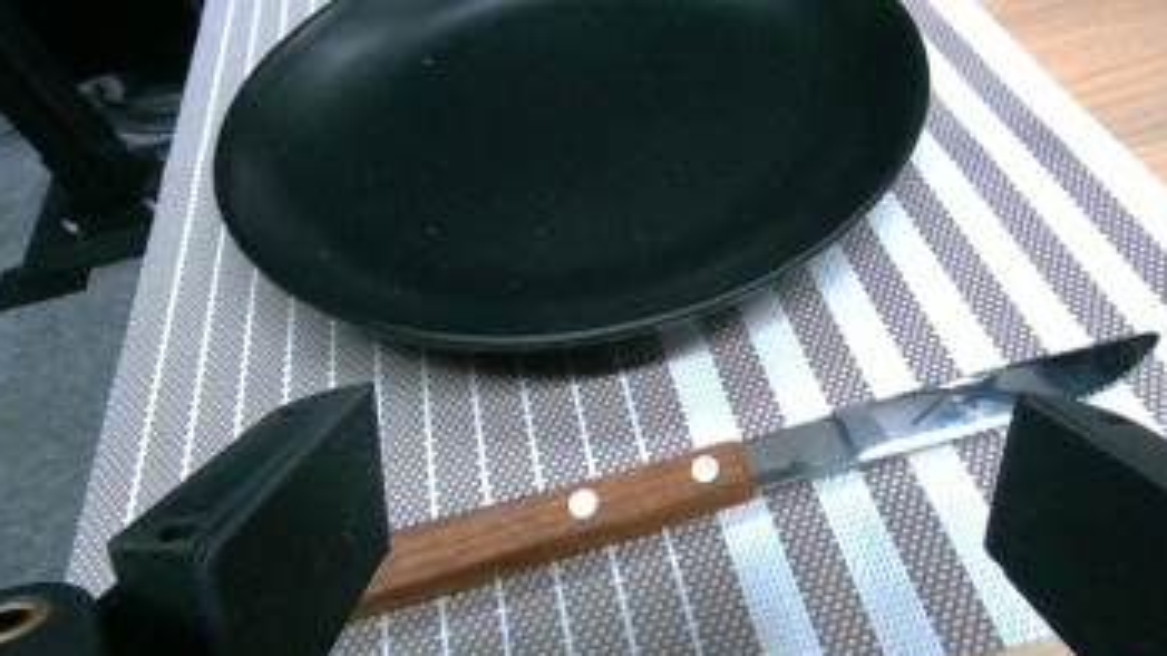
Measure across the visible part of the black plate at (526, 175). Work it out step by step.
True size ≈ 18.9 cm
Edge pixels: (215, 174), (894, 174)
Apparent size = 894 - 215 = 679 px
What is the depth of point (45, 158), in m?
1.141
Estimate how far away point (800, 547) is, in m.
0.156
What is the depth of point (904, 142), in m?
0.187
